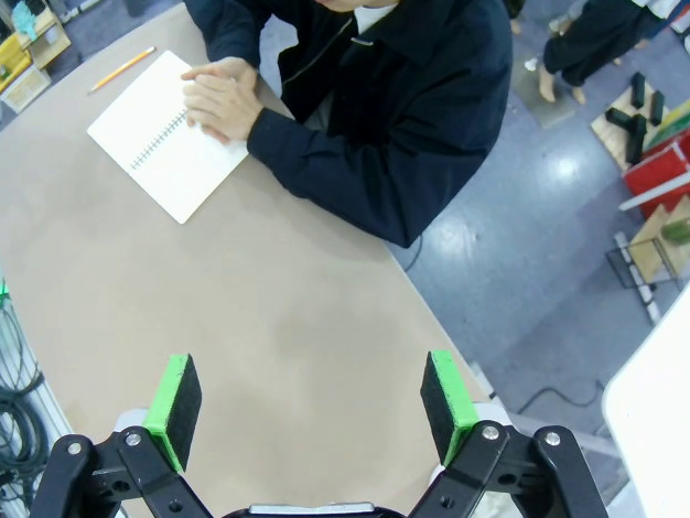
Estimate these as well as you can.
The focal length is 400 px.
Which of pixel (442, 154) and pixel (496, 162) is at the front, depth-wise? Pixel (442, 154)
Estimate the distance between the camera and pixel (85, 209). Give it in millimeters. A rough figure will do. 573 mm
is pixel (101, 382) closer than 700 mm to the camera
(Y/N) Y
the depth at pixel (474, 286)? Give it in millimeters. A rough figure will do. 1541 mm
